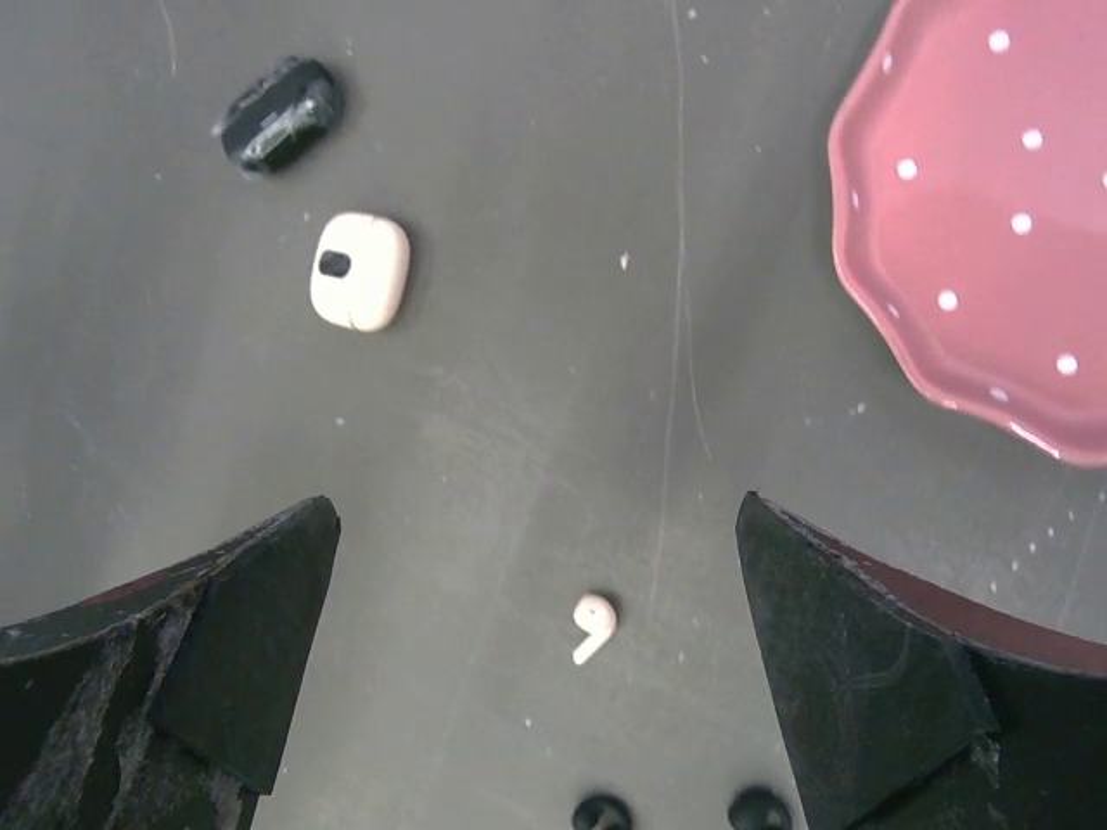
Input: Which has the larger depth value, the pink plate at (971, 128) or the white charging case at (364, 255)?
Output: white charging case
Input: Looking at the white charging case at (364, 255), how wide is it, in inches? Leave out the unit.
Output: 1.7
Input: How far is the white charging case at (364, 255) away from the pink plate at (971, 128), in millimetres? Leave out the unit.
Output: 248
